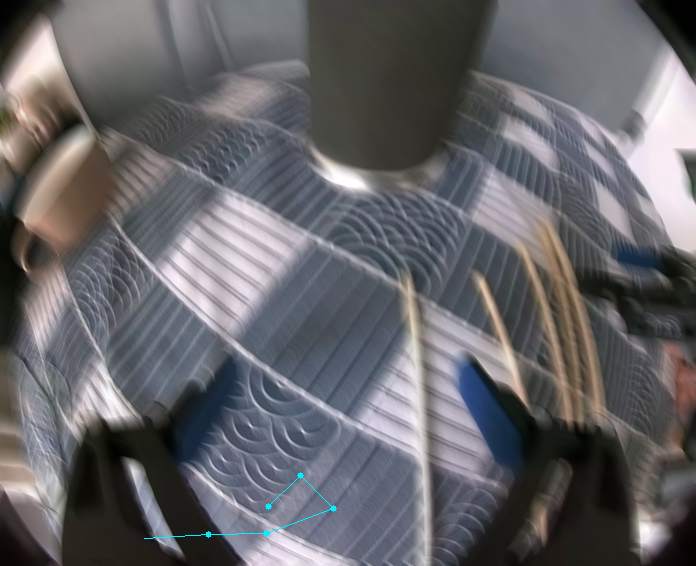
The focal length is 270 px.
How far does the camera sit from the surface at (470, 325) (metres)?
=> around 0.137 meters
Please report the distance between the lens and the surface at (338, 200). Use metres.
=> around 0.168 meters
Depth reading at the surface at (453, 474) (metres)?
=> around 0.104 meters
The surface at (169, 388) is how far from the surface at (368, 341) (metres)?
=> around 0.112 meters
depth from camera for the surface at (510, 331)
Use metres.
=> around 0.137 meters
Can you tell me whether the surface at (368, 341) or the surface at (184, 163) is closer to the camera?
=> the surface at (368, 341)
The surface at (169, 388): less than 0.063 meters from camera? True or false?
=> false
